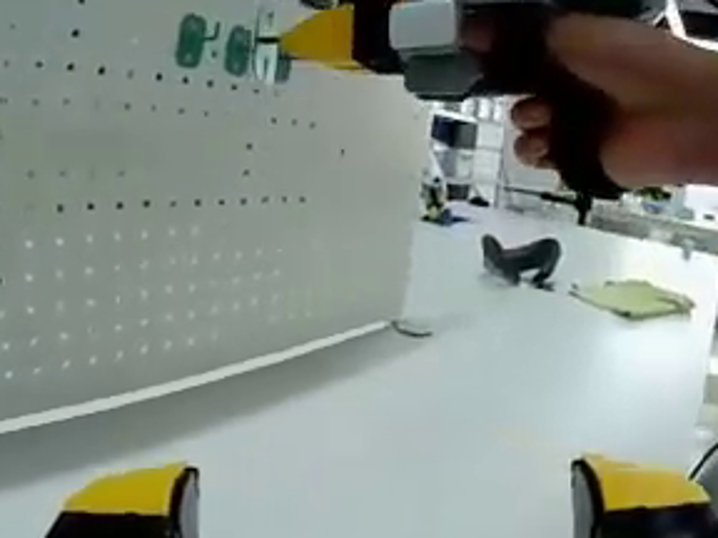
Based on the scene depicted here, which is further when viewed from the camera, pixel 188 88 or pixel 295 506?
pixel 188 88

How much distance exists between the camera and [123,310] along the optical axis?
0.415m

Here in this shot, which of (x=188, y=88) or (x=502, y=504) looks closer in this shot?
(x=502, y=504)

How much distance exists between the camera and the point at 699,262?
149.7 cm

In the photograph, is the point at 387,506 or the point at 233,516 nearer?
the point at 233,516

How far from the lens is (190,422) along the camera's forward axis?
1.417ft

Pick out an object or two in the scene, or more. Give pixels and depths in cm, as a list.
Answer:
- white table (365,434): 45.4 cm
- white pegboard mounting plate (66,185): 34.8 cm

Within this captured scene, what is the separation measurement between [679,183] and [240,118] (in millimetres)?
373

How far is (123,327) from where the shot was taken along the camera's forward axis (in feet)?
1.373

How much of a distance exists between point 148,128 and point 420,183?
400mm

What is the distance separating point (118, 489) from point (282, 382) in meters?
0.445

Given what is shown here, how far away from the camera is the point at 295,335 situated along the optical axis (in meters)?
0.591

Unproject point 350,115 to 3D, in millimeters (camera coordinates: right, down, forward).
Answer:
(-10, -168, 563)

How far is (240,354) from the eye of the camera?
0.535m

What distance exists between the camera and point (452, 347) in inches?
26.60

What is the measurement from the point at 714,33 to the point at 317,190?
5.773m

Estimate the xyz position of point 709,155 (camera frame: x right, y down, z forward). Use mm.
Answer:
(137, -42, 170)

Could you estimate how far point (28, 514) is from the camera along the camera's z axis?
10.72 inches
